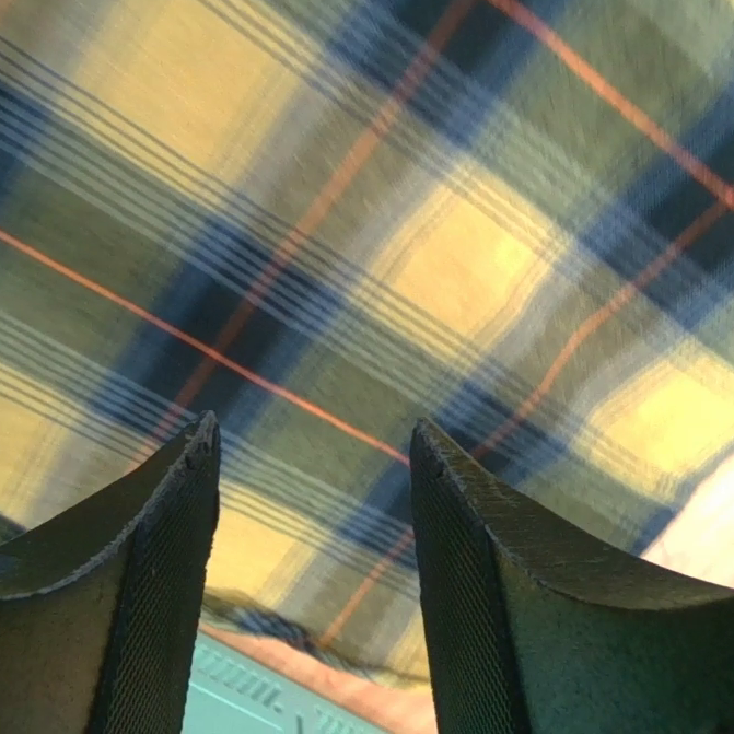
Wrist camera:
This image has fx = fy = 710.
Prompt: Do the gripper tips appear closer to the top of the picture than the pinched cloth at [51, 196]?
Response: no

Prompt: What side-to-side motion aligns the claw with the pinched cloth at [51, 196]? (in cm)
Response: left 7.8 cm

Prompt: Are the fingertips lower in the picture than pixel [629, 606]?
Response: no

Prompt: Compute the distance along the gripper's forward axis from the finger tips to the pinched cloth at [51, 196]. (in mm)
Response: 86 mm

